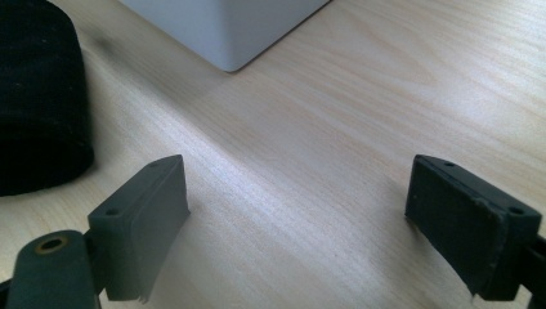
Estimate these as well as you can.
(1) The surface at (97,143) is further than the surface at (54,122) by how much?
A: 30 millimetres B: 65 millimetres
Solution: A
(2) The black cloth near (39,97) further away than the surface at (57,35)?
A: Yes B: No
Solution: B
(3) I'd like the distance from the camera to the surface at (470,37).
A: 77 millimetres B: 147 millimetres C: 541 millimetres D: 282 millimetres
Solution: B
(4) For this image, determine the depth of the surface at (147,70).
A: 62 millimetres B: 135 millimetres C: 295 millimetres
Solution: B
